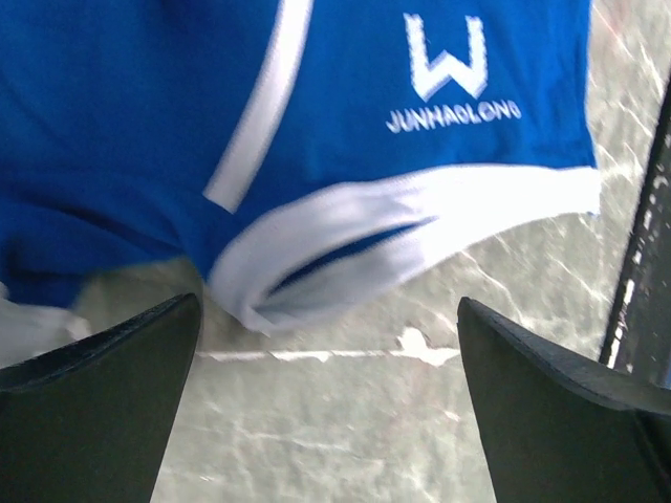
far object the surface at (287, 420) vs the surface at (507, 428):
the surface at (287, 420)
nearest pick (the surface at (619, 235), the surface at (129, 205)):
the surface at (129, 205)
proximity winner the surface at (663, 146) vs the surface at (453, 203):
the surface at (453, 203)
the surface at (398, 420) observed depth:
20.0 cm
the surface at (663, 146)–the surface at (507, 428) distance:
21.7 cm
